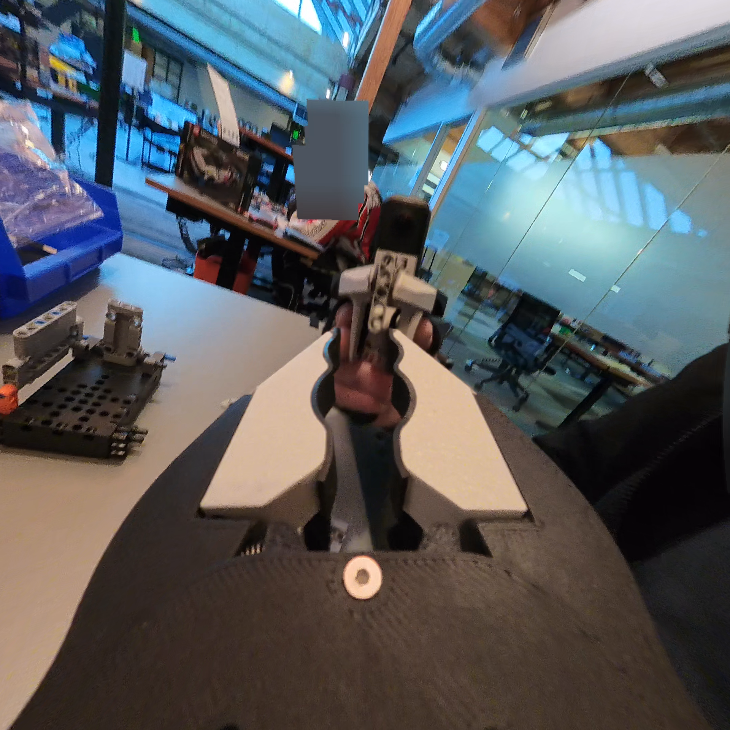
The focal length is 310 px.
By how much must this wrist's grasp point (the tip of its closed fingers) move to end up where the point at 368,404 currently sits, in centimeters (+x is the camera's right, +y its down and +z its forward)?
(0.3, 4.7, 9.2)

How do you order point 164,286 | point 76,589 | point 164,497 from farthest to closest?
1. point 164,286
2. point 76,589
3. point 164,497

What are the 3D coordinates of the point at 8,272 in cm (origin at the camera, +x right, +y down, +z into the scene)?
(-30.0, -7.8, 25.7)

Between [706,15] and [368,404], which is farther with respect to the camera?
[706,15]

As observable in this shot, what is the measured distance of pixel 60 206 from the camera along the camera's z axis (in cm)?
35.0

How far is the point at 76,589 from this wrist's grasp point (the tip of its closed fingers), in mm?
202

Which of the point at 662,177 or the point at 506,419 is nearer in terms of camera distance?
the point at 506,419

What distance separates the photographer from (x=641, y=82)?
2.254 meters

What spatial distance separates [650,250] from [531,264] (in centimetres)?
74.7

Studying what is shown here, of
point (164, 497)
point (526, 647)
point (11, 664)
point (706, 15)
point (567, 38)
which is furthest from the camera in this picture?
point (567, 38)

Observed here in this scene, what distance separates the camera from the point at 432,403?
0.090m

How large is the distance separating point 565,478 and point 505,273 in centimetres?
284.1

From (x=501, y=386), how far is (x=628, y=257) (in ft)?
5.618

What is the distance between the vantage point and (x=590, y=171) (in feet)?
6.819

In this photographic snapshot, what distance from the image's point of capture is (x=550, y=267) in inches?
85.03

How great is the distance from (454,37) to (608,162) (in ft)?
11.268

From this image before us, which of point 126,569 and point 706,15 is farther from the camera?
point 706,15

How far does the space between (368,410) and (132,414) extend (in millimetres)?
189

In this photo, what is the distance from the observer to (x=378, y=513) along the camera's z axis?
10.76 inches

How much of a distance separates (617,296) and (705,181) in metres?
0.609

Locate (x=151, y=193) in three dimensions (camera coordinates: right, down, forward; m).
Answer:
(-2.493, -2.008, 3.582)

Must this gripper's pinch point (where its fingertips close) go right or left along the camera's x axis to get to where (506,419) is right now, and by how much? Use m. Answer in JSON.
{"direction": "right", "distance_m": 0.039}

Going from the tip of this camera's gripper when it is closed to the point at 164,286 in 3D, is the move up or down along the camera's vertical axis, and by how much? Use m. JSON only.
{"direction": "up", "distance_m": 0.104}

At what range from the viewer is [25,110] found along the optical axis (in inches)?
14.05

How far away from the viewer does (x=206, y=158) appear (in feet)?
4.674

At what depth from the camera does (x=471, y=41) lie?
375.9 centimetres

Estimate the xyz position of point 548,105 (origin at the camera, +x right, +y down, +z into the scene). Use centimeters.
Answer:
(170.6, -241.3, 284.8)
